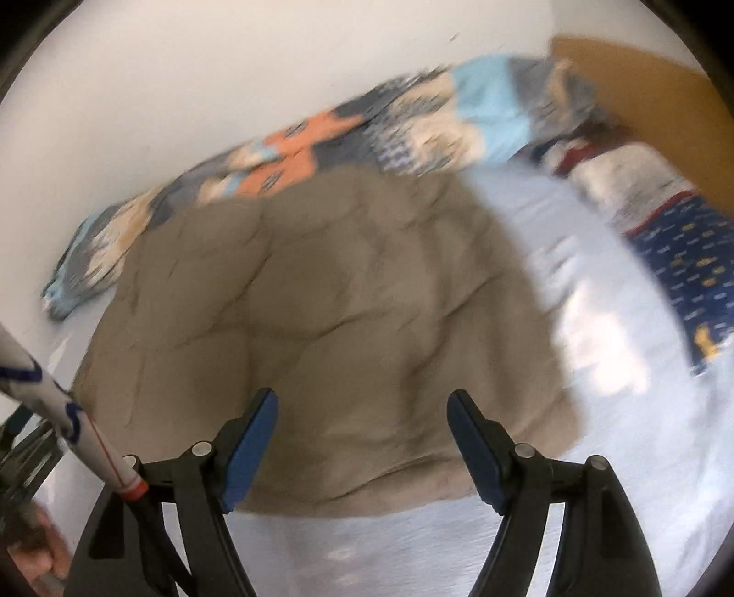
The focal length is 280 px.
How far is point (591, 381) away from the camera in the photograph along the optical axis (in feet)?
0.61

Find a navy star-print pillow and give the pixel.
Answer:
(688, 266)

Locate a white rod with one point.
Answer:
[69, 413]

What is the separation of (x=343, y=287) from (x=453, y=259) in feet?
0.29

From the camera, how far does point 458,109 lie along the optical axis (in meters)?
0.39

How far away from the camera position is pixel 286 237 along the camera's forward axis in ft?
0.72

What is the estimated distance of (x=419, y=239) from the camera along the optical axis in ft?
0.71

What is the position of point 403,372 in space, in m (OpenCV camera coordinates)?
(0.023, 0.032, 0.159)

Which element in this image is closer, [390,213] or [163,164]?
[390,213]

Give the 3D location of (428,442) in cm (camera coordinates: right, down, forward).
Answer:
(3.5, 6.7, 13.8)

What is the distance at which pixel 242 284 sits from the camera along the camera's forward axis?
19.2 cm

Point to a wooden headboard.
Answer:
(642, 78)

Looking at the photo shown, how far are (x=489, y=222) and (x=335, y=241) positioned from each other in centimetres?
13.3

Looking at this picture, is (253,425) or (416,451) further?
(416,451)

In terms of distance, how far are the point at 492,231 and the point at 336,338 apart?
0.15 m

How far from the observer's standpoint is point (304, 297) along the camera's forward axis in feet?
0.59

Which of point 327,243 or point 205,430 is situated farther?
point 327,243

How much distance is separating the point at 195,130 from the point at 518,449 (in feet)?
3.70

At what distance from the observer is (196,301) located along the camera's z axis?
181 millimetres

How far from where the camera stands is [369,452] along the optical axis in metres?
0.14
